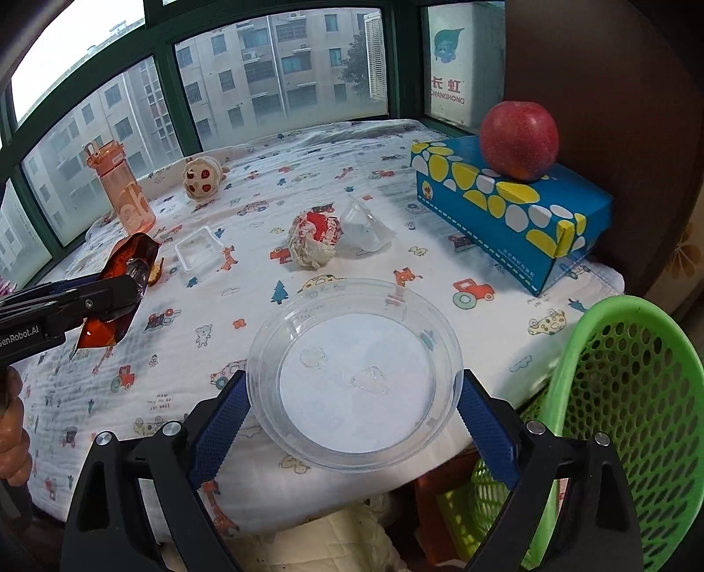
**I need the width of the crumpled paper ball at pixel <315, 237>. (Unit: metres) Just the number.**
0.049

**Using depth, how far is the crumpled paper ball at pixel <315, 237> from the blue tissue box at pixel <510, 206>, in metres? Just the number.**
0.189

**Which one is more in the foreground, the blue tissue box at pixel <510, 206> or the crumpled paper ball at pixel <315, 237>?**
blue tissue box

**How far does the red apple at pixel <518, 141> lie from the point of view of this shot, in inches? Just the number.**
6.8

